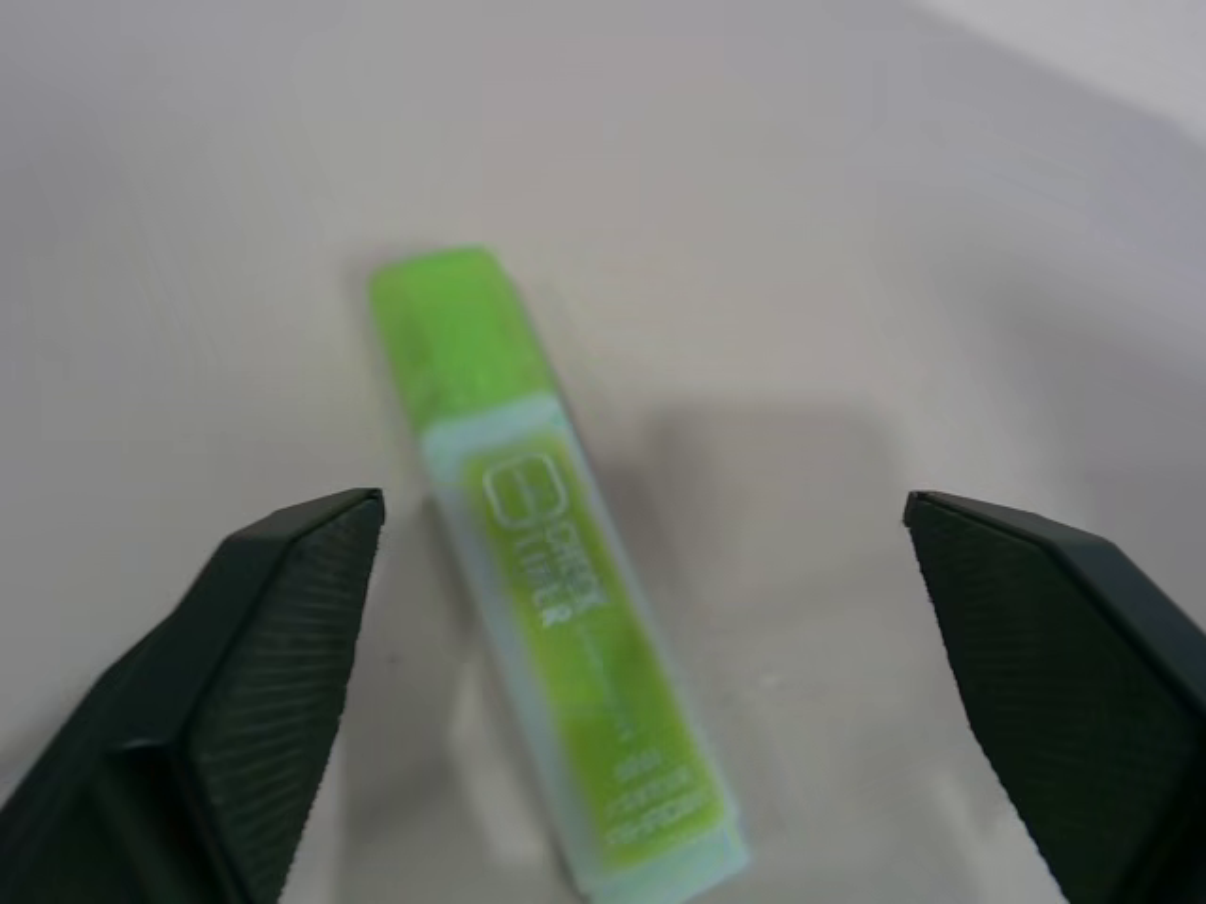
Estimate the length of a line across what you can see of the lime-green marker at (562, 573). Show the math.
Real span ≈ 2.2 cm
Opposite edges: (476, 606), (623, 551)
Span in pixels = √((623 - 476)² + (606 - 551)²) = 157 px
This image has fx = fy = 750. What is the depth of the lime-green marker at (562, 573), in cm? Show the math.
Depth = focal length · real span / span in pixels = 750 · 2.2 / 157 = 10.5 cm
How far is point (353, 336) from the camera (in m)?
0.127
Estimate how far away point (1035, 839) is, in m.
0.073
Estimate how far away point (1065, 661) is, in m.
0.069
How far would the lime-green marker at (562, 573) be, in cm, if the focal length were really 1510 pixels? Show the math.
Depth = focal length · real span / span in pixels = 1510 · 2.2 / 157 = 21.2 cm
